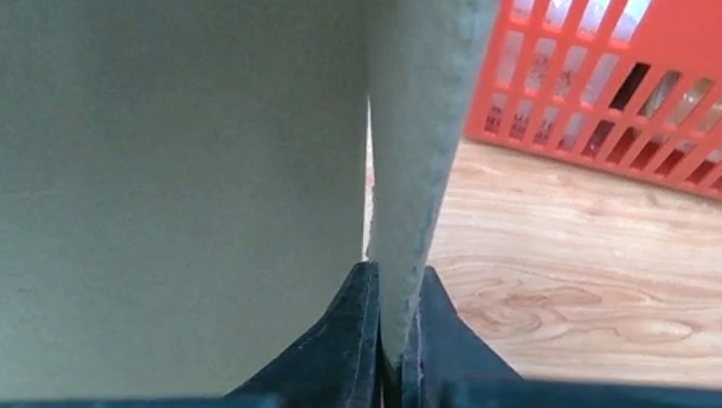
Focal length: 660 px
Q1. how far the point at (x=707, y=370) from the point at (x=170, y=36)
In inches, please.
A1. 12.4

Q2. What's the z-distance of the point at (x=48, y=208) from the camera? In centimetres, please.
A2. 18.4

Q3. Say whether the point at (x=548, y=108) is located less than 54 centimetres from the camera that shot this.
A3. yes

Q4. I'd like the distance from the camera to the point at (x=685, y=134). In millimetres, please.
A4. 329

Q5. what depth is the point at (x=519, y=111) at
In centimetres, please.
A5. 35.9

